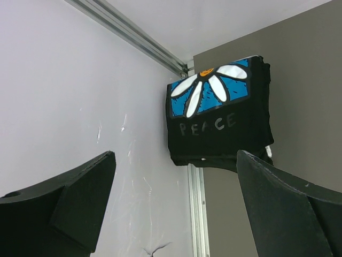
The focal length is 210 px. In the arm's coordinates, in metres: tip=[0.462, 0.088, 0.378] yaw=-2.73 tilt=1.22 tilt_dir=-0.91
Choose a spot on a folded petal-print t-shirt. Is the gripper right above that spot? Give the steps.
Folded petal-print t-shirt: at (218, 118)
Spot straight below the gripper: (271, 176)
Gap right in the image ≈ -0.077 m
Gap up in the image ≈ 0.120 m
Image right, in the arm's axes = (cos(yaw), sin(yaw)) = (cos(-2.73), sin(-2.73)) = (-0.916, -0.400)
Image up, in the arm's axes = (-sin(yaw), cos(yaw)) = (0.400, -0.916)
Move = gap right × image right + gap up × image up = -0.077 × (-0.916, -0.400) + 0.120 × (0.400, -0.916) = (0.119, -0.079) m
Target = tip + move = (0.462, 0.088) + (0.119, -0.079) = (0.581, 0.009) m
Distance to move = √(0.119² + (-0.079)²) = 0.143 m
Lined up (within 0.02 m)? 0.143 ≥ 0.02, so no
